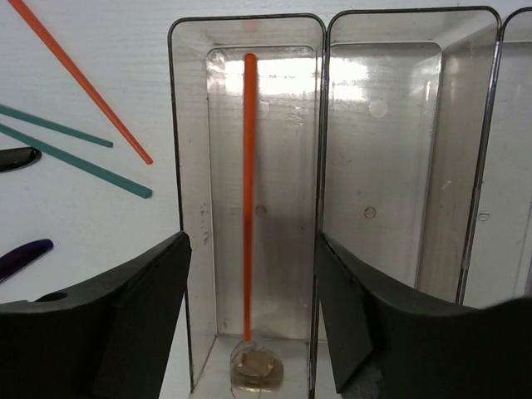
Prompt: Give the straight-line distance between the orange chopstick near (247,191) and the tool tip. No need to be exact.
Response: About 9 cm.

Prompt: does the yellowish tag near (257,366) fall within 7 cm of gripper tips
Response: No

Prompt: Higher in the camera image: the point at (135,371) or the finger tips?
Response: The finger tips.

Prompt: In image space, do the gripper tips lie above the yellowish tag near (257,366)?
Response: Yes.

